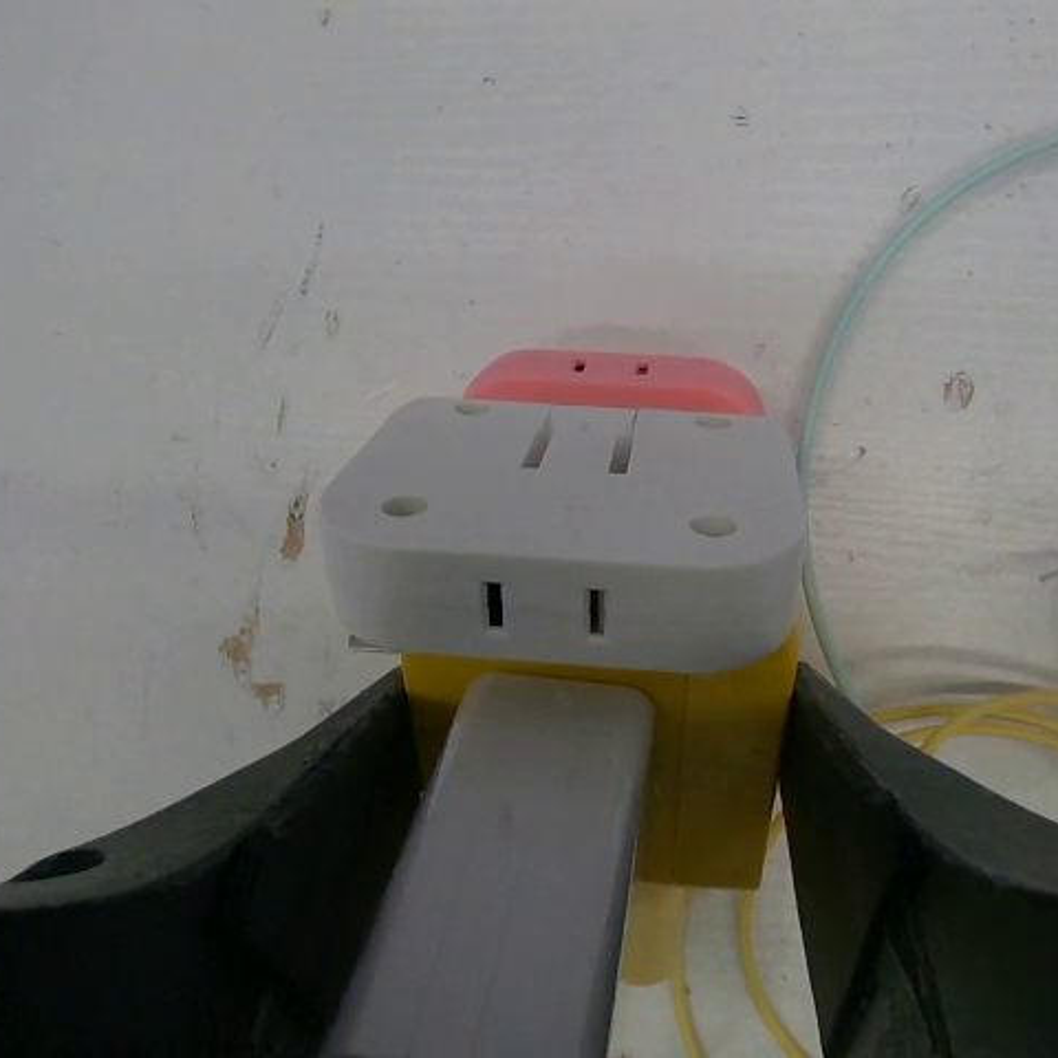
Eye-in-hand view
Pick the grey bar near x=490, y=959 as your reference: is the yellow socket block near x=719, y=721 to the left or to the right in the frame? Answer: Right.
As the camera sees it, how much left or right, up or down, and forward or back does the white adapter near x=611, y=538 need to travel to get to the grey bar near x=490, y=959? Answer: 0.5 in left, then 1.7 in down, then 0.7 in back.
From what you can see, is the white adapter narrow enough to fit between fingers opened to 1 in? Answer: No.
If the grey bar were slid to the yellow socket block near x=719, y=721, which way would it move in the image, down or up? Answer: Up.
